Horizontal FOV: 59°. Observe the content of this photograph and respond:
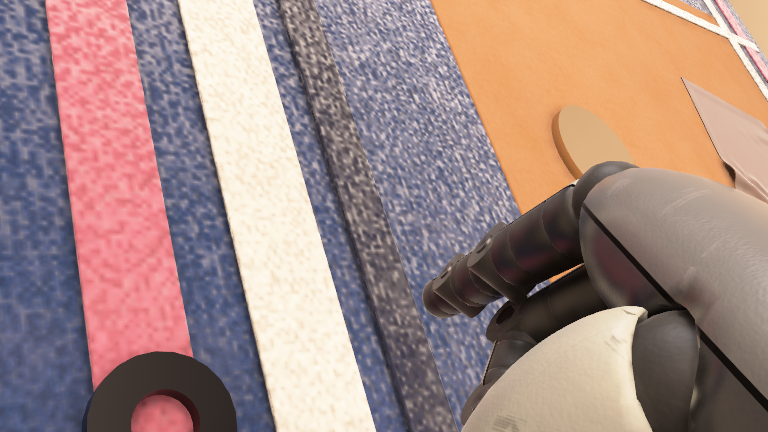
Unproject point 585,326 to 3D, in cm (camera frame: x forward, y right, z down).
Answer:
(7.9, 2.4, 1.3)

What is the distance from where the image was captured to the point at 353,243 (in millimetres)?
361

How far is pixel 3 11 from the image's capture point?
0.310 meters

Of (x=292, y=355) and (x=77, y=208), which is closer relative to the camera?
(x=77, y=208)

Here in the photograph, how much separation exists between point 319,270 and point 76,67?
0.148 metres

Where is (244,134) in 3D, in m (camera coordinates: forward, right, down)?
(0.353, -0.073, -0.043)

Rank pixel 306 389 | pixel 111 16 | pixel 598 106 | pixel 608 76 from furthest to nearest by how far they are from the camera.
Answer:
1. pixel 608 76
2. pixel 598 106
3. pixel 111 16
4. pixel 306 389

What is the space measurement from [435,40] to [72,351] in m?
0.368

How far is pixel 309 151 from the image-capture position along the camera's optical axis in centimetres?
38.2

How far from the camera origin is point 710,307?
0.071 m

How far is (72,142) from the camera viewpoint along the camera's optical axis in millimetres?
292

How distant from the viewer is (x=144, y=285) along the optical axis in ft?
0.912

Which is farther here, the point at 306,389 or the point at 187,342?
the point at 306,389

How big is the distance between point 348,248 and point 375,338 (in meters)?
0.051

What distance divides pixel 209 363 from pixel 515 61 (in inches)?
16.03

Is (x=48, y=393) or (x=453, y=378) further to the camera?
(x=453, y=378)

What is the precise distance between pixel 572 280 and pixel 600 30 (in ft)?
2.229

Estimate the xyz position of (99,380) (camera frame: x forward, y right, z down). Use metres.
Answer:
(0.249, -0.105, 0.061)

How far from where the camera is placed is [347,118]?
40.9cm

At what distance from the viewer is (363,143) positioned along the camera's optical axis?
1.357 ft

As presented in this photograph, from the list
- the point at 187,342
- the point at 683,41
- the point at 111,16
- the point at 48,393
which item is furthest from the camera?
the point at 683,41

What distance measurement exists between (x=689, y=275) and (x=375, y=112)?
1.213 feet

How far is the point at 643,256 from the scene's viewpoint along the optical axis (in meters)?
0.086
